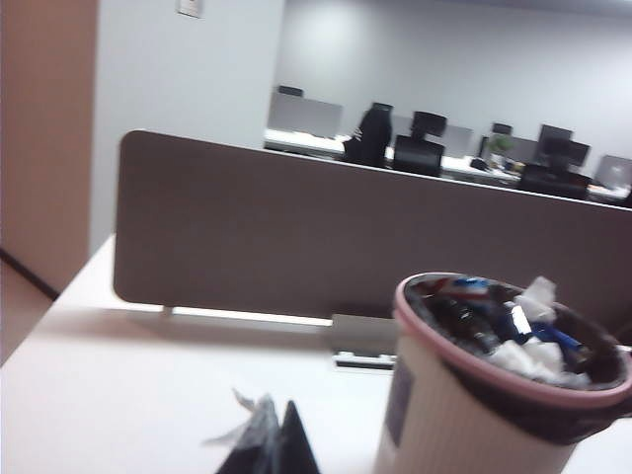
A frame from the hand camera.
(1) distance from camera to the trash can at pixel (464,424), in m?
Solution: The depth is 0.440 meters.
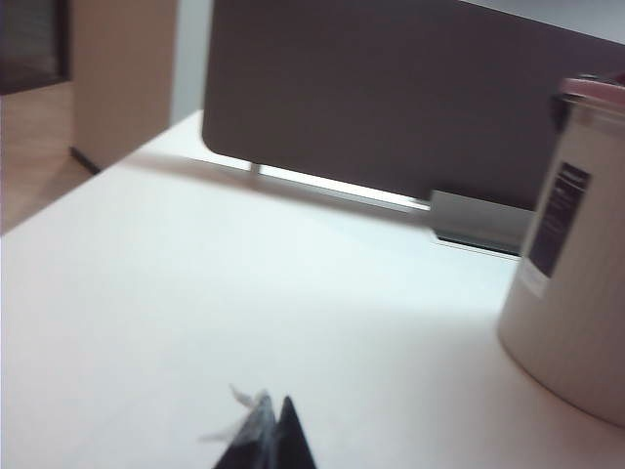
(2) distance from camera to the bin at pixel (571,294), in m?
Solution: The depth is 0.388 meters.
